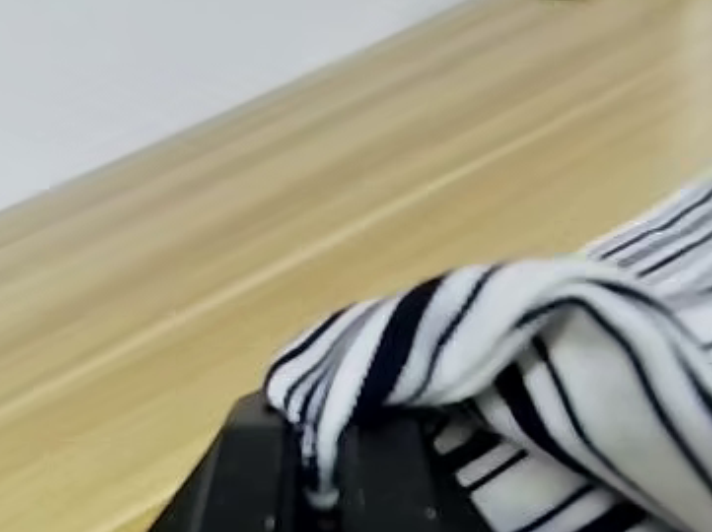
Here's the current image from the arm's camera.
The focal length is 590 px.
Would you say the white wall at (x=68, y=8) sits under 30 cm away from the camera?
no
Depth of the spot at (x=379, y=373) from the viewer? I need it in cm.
7.3
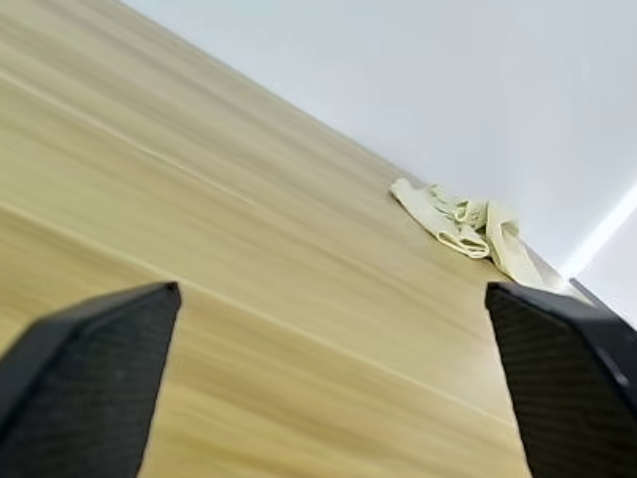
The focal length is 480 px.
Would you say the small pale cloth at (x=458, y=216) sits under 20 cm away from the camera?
no
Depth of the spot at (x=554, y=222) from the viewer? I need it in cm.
82.6
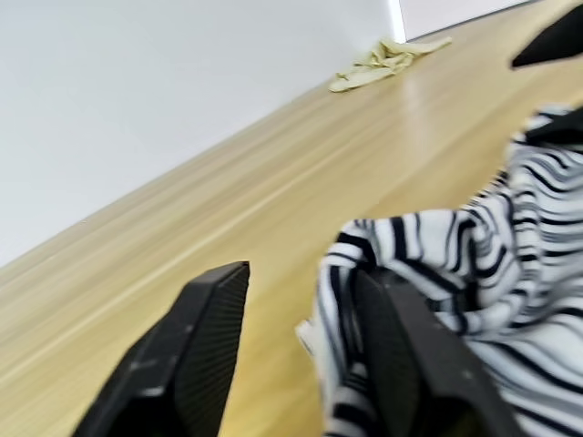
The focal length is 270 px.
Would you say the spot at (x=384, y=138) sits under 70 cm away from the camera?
yes
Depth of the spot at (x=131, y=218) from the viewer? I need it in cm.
44.5
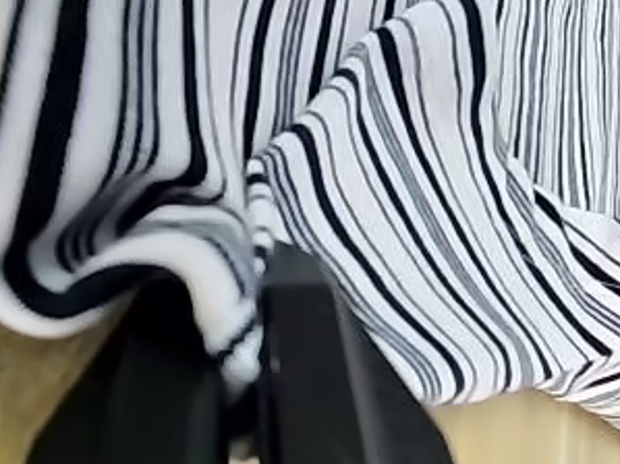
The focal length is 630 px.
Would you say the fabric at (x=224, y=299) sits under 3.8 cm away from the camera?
no
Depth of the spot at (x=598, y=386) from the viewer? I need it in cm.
23.6
